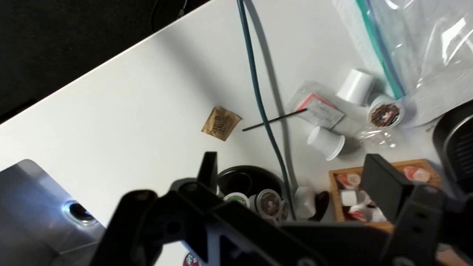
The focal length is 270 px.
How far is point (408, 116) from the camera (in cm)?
42.9
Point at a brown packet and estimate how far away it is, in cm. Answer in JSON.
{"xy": [220, 123], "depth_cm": 48.2}
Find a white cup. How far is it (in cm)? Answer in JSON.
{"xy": [326, 142], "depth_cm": 43.6}
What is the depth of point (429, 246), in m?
0.076
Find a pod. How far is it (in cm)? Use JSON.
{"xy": [385, 115], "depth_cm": 40.0}
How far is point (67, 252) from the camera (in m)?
1.030
